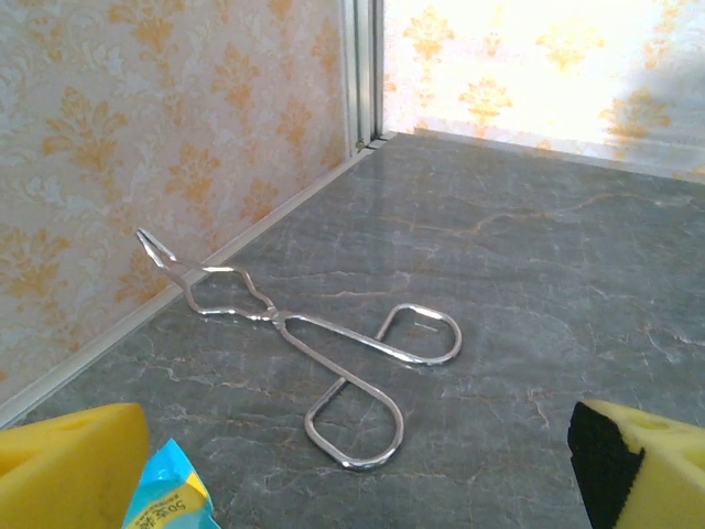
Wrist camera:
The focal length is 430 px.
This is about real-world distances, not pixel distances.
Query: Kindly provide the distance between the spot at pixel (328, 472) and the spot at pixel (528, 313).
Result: 15.0 centimetres
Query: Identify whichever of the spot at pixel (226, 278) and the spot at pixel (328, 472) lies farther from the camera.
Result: The spot at pixel (226, 278)
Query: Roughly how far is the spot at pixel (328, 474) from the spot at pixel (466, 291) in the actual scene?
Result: 14.5 centimetres
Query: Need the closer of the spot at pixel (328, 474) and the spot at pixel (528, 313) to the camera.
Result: The spot at pixel (328, 474)
